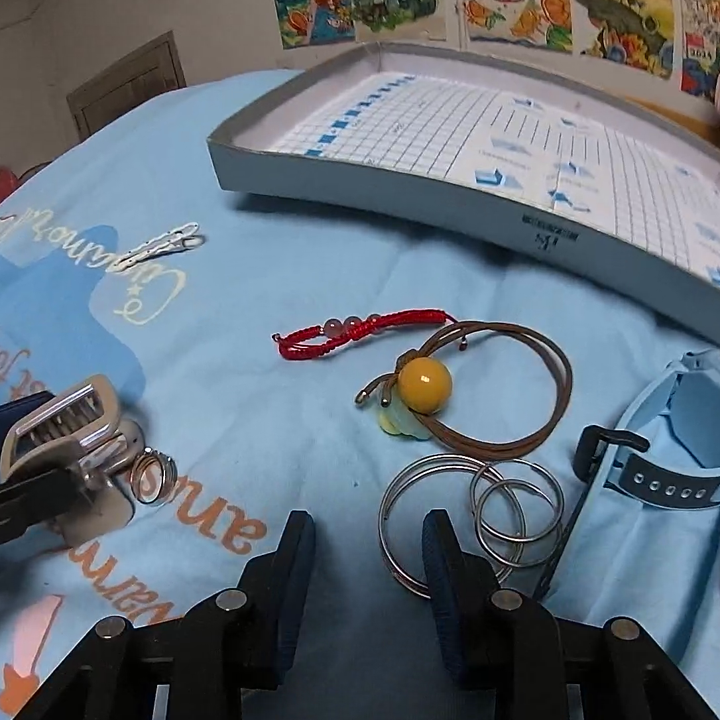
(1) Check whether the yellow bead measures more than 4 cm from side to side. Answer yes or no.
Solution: no
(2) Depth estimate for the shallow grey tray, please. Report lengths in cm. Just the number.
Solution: 17.6
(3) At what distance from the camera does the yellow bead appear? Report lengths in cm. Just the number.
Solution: 12.6
